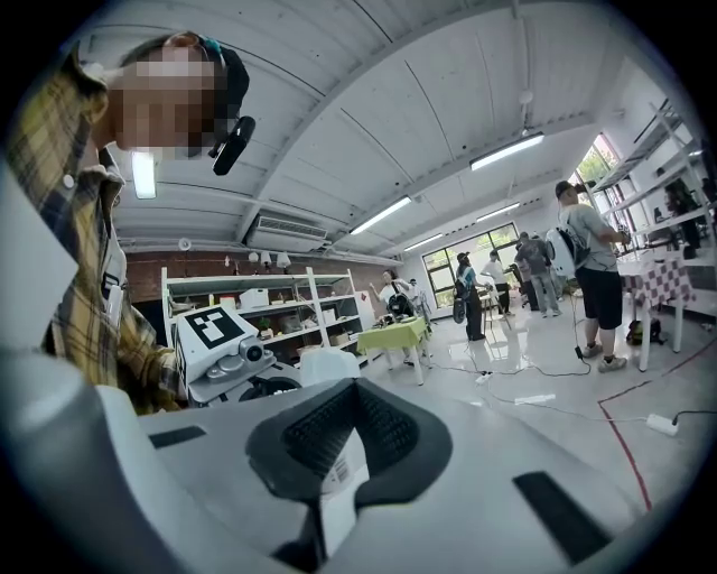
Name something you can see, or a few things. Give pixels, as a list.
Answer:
- lid (331, 364)

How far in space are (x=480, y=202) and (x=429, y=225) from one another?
133.2 cm

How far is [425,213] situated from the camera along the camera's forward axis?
3.47m

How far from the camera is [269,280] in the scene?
219.7 centimetres

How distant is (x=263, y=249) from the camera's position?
8.829ft

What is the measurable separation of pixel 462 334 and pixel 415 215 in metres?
2.77

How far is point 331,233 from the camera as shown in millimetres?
3474

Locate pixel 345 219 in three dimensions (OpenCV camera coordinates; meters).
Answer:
(-0.255, -1.451, 3.088)

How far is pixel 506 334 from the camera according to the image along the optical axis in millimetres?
2267

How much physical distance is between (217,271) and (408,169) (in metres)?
3.16

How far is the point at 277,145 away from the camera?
1.26 m

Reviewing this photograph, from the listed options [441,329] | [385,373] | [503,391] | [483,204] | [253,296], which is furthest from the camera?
[441,329]

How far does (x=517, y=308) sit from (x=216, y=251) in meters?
6.42

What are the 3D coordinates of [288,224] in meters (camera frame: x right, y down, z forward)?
(-1.085, -1.079, 2.397)

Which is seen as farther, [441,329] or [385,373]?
[441,329]

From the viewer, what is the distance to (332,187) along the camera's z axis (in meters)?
2.15

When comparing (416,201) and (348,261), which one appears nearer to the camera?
(416,201)

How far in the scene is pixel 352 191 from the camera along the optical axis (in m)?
2.33
